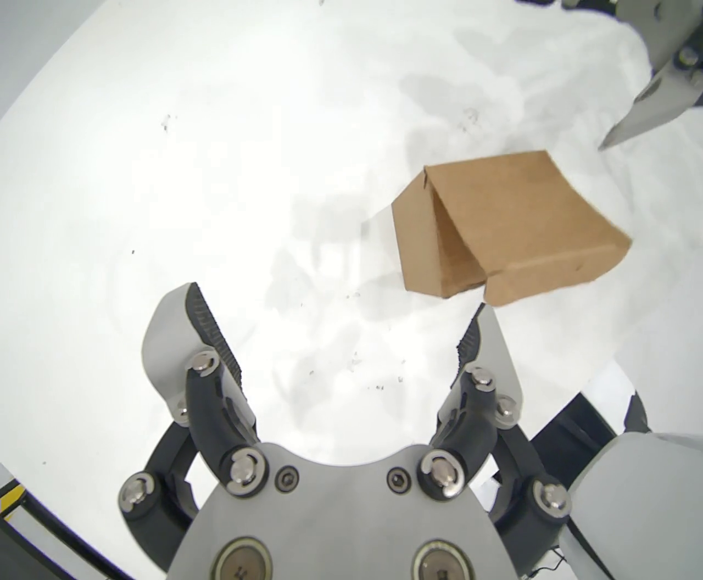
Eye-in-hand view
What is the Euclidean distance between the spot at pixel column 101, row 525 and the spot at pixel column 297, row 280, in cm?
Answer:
My estimate is 33.4 cm.
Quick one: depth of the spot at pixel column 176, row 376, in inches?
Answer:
Close to 3.0 in.
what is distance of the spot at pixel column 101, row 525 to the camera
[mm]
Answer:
246 mm from the camera.
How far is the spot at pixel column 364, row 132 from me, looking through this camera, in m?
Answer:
0.226 m, roughly.
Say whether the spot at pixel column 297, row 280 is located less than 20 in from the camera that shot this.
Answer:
Yes
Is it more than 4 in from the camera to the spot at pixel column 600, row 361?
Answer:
Yes
